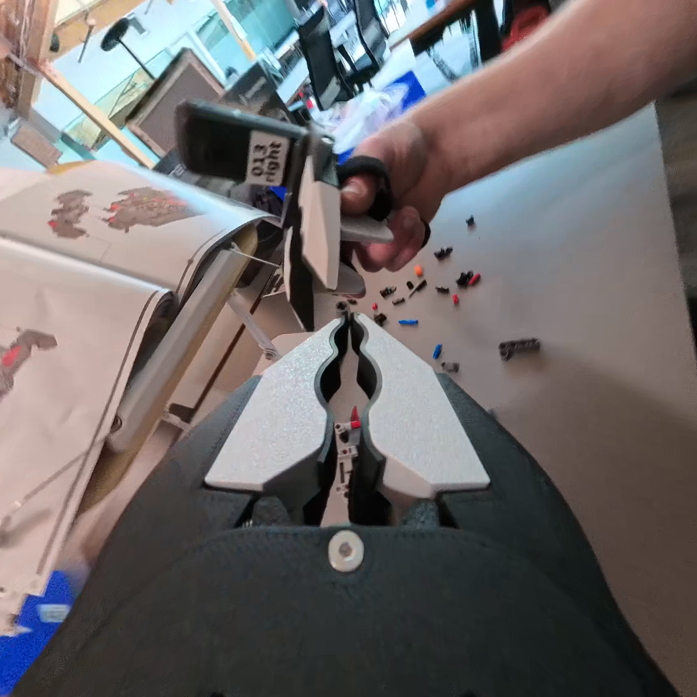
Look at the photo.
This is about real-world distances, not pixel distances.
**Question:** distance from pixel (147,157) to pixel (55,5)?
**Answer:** approx. 1.71 meters

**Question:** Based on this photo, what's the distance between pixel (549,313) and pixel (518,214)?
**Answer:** approx. 0.15 meters

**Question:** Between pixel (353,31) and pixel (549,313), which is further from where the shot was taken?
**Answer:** pixel (353,31)

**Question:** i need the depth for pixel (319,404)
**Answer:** approx. 0.08 meters

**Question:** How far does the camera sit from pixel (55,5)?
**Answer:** approx. 3.78 meters

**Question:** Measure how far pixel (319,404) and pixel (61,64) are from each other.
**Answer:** approx. 7.62 meters

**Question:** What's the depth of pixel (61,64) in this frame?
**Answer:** approx. 4.50 meters

